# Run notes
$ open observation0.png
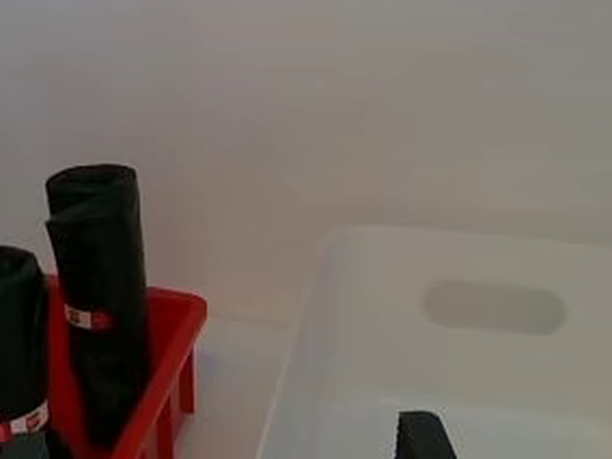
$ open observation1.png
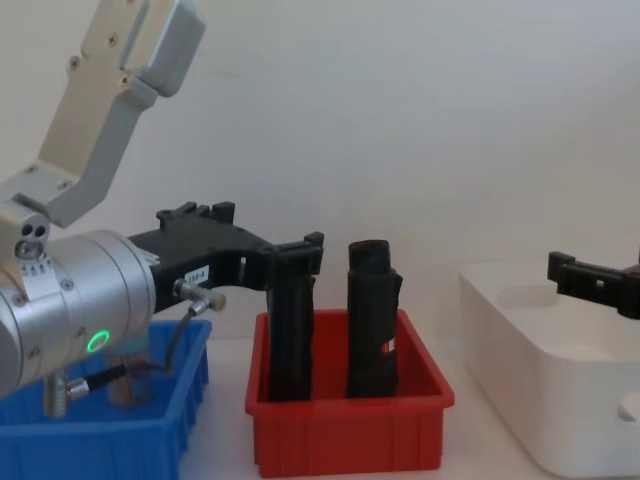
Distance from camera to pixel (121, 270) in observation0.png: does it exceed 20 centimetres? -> Yes.
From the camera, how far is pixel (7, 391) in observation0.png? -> 34.6 centimetres.
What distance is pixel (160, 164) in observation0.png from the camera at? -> 58.2 centimetres.
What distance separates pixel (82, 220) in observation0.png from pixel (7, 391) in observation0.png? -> 9.6 centimetres.
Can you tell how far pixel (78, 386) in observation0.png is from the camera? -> 46.3 centimetres.
